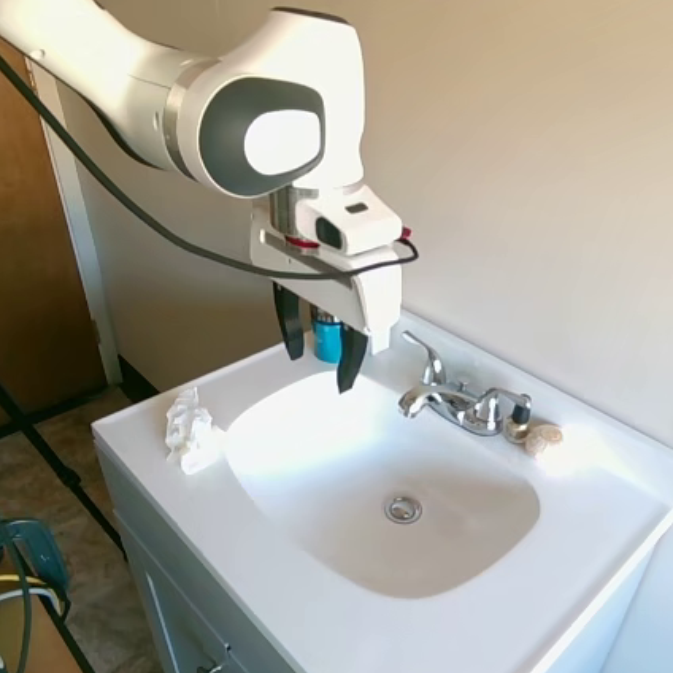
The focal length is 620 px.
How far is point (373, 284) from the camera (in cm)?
53.8
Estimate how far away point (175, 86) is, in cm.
44.9
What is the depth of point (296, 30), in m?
0.461
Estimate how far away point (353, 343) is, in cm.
61.0
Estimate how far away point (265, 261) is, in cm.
65.1
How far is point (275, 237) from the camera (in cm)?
62.6
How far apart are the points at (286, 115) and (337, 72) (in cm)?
7.1
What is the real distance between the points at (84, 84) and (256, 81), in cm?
13.5
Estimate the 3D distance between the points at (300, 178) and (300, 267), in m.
0.131
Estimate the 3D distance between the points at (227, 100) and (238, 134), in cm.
2.2
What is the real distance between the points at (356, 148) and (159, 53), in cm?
17.0
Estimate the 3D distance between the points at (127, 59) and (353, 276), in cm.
24.2
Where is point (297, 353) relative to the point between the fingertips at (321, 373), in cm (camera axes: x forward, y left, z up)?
1.7, 2.9, 2.3
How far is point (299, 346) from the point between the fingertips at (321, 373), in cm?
4.3
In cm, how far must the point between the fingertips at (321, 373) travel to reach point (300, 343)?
4.5
